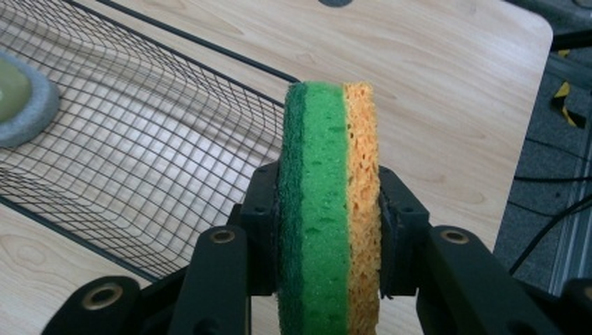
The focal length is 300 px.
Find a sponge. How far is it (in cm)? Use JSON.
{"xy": [330, 226], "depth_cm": 7.5}
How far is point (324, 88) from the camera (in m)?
0.09
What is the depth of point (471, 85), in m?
0.32
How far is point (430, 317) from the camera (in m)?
0.07
